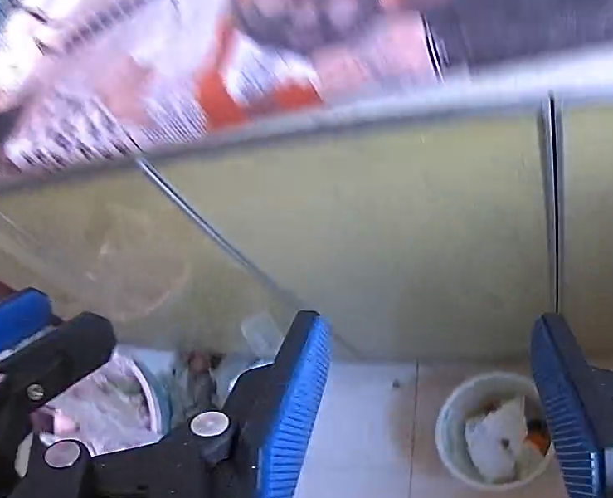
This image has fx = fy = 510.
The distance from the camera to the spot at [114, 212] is fifty-two centimetres.
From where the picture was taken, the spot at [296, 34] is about twenty-nine centimetres away.
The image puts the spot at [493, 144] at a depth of thirty-two centimetres.
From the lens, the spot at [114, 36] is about forty-one centimetres away.
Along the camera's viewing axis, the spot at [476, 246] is forty-six centimetres out.
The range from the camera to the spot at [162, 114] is thirty-two centimetres.
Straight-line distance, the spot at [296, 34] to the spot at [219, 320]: sixty-four centimetres.
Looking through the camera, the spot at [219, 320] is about eighty-six centimetres away.
